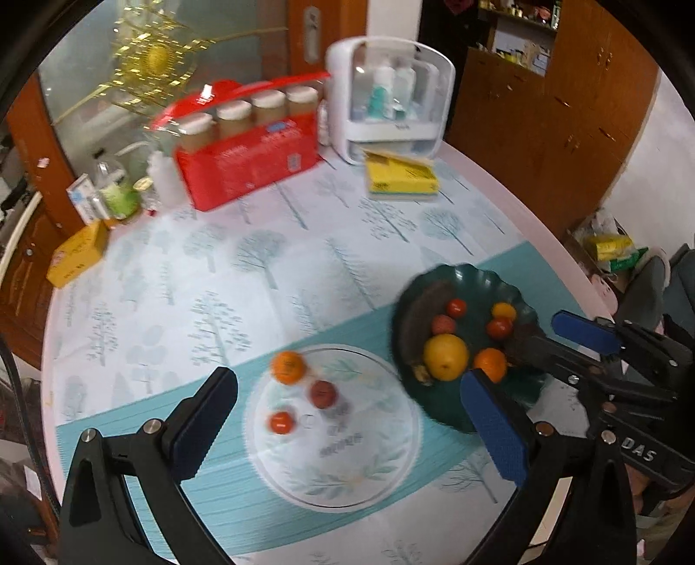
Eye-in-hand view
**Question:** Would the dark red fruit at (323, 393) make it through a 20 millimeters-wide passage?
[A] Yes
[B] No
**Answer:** B

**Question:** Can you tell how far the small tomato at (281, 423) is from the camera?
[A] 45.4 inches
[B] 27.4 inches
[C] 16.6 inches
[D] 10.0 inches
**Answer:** D

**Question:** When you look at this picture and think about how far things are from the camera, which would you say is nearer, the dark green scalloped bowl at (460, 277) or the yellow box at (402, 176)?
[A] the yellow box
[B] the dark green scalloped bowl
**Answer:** B

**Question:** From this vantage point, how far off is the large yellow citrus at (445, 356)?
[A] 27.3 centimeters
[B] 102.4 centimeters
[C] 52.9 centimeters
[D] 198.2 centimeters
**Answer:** A

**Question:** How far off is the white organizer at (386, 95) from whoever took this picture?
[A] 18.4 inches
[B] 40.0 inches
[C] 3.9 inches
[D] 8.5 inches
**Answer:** A

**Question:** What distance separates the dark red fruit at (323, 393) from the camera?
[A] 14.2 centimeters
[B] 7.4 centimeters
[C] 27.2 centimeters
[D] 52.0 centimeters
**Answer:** C

